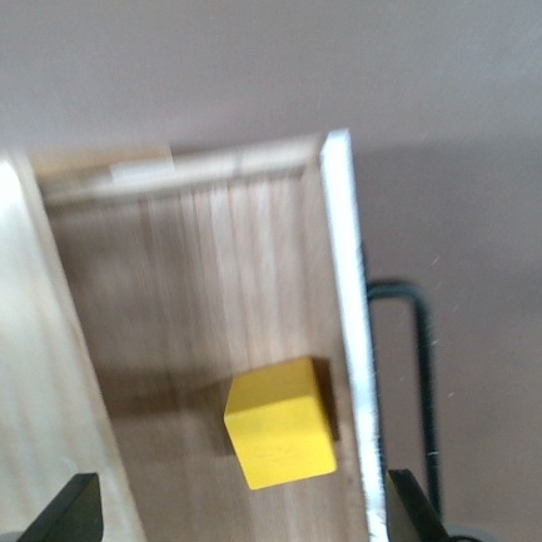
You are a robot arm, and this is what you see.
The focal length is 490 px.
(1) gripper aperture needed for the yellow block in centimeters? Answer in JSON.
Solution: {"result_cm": 5}
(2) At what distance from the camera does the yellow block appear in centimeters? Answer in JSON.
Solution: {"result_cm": 25}
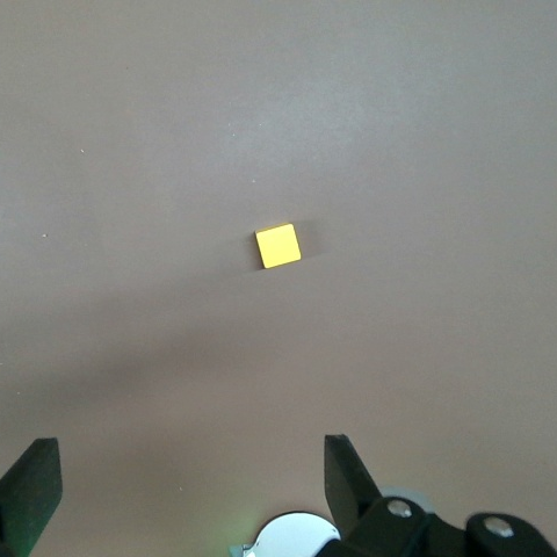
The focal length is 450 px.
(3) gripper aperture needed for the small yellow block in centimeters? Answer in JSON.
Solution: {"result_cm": 5}
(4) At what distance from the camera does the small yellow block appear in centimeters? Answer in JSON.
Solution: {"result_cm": 61}
